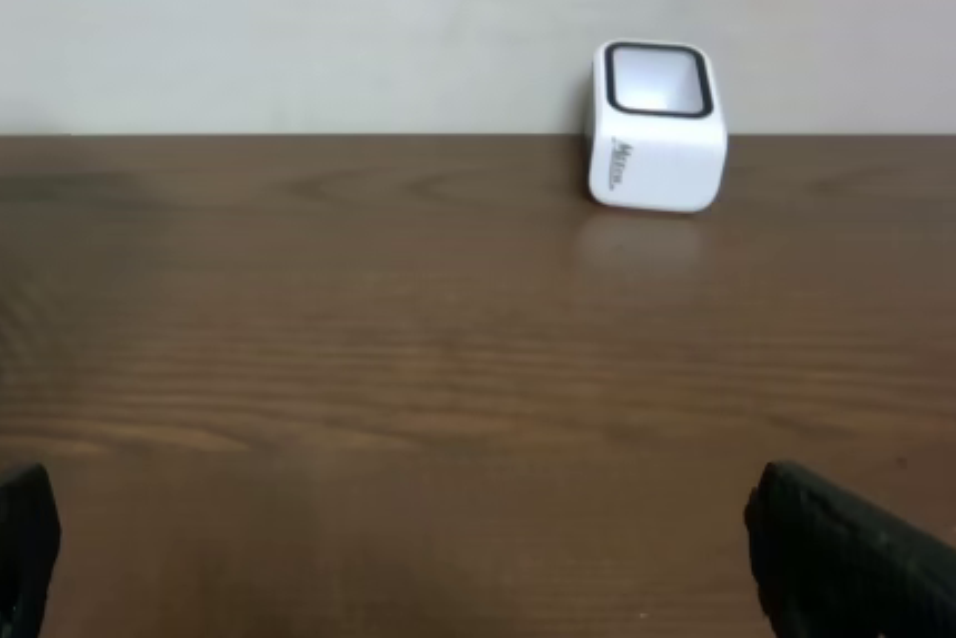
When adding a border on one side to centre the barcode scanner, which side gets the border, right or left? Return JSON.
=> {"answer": "right"}
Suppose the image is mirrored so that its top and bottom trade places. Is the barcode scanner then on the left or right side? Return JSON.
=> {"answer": "right"}
